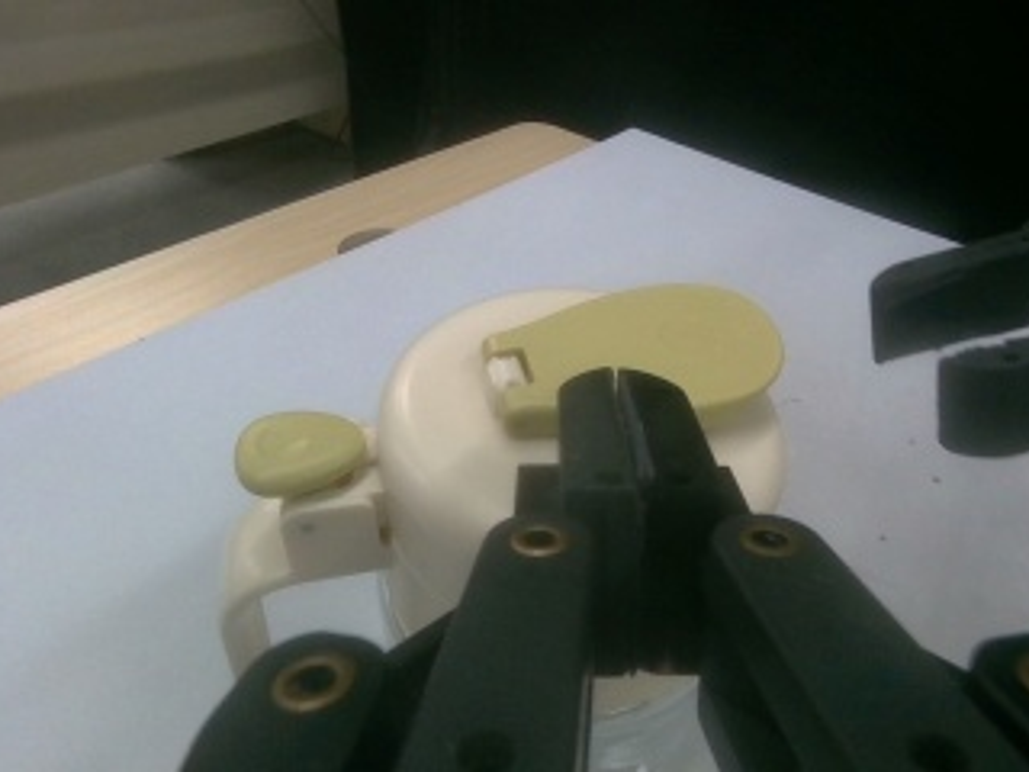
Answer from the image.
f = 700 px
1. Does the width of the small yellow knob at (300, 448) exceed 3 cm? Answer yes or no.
No.
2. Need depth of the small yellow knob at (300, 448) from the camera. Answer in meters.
0.12 m.
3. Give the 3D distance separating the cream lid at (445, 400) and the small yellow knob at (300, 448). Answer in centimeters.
3 cm.
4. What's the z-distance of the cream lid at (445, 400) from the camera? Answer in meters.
0.11 m.
